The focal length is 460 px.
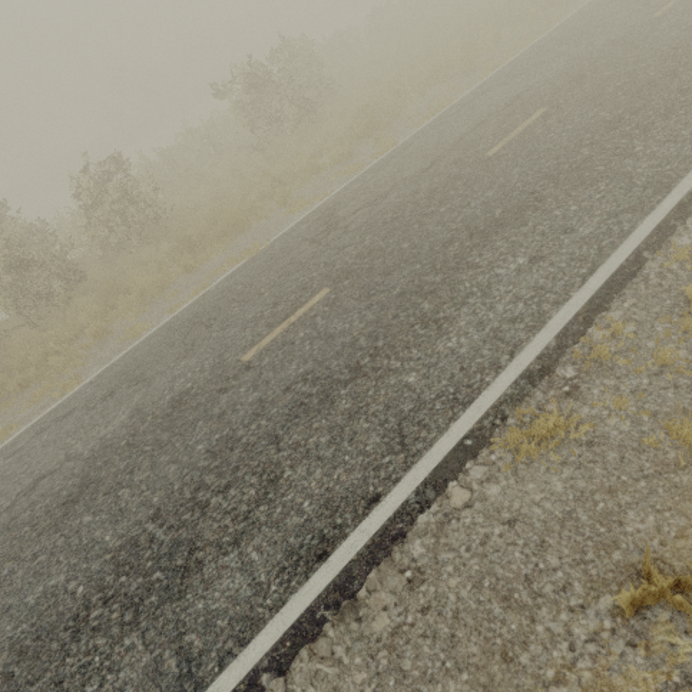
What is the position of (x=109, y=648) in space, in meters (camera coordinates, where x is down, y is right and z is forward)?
(2.82, -2.19, 4.18)

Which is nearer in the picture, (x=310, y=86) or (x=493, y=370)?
(x=493, y=370)

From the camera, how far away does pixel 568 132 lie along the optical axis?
315 inches

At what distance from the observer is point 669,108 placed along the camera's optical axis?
721 centimetres

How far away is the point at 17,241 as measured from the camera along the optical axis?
15.0 meters

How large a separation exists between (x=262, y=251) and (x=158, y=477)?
5.89m

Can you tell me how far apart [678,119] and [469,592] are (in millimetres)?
7505

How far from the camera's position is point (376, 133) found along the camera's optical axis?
14.0m

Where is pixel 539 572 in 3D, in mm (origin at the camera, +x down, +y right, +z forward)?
(1723, 1474, 3261)

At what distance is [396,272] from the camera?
22.8ft

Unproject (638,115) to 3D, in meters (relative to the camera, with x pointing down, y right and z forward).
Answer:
(-3.68, 4.72, 7.44)

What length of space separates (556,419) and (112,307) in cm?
1152

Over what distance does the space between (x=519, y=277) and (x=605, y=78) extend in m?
6.14

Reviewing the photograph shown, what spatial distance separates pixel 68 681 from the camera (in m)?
4.11

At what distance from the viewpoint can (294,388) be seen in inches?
232

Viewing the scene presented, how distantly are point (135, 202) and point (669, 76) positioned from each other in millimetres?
13674

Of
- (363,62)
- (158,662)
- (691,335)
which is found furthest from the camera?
(363,62)

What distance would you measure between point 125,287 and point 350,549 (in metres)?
11.0

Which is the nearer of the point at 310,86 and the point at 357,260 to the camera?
the point at 357,260

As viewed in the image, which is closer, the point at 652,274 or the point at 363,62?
the point at 652,274

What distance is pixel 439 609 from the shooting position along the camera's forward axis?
3375 millimetres

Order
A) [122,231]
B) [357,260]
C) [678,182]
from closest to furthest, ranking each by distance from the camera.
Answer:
[678,182]
[357,260]
[122,231]

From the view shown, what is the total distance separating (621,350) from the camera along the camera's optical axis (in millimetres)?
4463
